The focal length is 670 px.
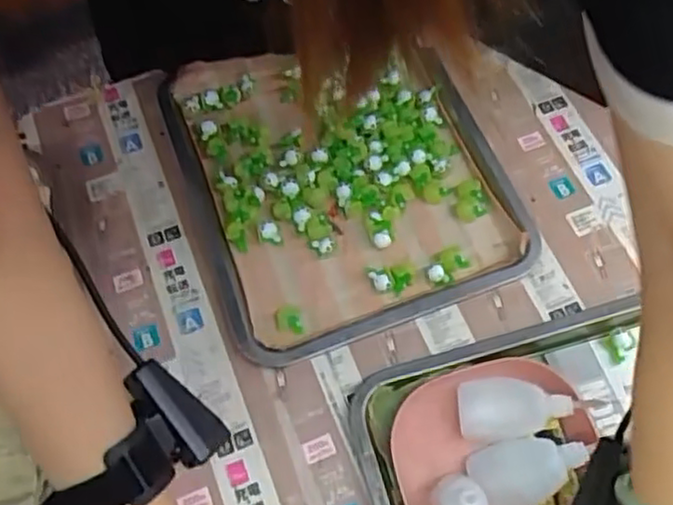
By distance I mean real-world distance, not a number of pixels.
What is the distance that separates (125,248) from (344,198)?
19.6cm

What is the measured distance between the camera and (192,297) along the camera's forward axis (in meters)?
0.567

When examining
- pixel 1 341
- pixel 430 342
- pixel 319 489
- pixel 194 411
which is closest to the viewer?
pixel 1 341

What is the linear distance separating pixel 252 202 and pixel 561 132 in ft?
0.980

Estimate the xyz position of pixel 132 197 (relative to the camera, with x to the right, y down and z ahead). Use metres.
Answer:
(-0.184, -0.049, 0.616)

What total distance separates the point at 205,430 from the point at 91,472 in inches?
2.97

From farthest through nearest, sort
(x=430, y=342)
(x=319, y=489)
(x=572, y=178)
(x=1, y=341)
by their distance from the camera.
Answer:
1. (x=572, y=178)
2. (x=430, y=342)
3. (x=319, y=489)
4. (x=1, y=341)

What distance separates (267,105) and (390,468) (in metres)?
0.355

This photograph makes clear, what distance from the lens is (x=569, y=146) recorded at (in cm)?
62.3

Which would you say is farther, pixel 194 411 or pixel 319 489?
pixel 319 489

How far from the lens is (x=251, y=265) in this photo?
573 millimetres

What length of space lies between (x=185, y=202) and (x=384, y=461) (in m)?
0.284

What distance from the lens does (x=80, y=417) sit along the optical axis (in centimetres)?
35.0

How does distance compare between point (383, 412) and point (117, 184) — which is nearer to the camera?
point (383, 412)

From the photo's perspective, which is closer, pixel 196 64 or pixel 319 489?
pixel 319 489

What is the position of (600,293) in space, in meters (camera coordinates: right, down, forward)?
(0.222, 0.035, 0.556)

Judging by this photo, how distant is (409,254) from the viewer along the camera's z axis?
0.576 metres

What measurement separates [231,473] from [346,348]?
0.421ft

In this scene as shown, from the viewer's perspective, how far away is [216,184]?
0.602 m

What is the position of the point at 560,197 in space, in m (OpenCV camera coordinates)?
(0.203, -0.050, 0.600)

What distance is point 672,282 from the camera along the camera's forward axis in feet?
1.000

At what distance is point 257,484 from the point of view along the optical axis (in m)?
0.495

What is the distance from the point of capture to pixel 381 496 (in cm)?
47.0
